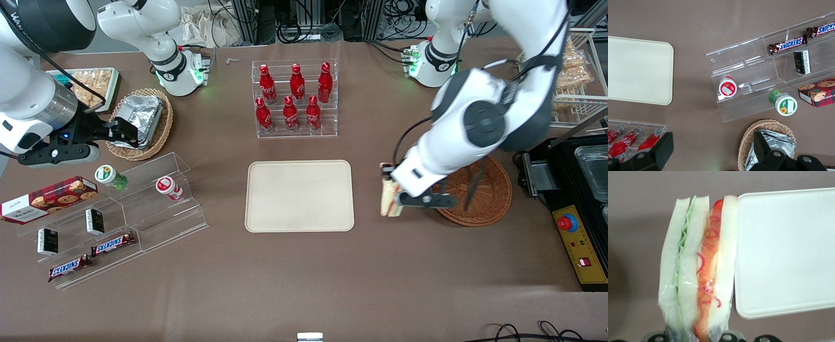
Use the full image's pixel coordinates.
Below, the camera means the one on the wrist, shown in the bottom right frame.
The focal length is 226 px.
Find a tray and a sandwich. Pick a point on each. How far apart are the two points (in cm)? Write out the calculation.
Tray: pixel (821, 248), depth ≈ 48.8 cm
Sandwich: pixel (700, 277), depth ≈ 14.1 cm
Difference in the image plane ≈ 22.6 cm
Depth difference = 48.8 − 14.1 = 34.7 cm
Distance = √(difference in the image plane² + depth difference²) = √(22.6² + 34.7²) = 41.4 cm
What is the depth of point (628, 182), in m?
0.407
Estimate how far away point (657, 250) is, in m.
0.445
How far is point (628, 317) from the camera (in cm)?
47.1
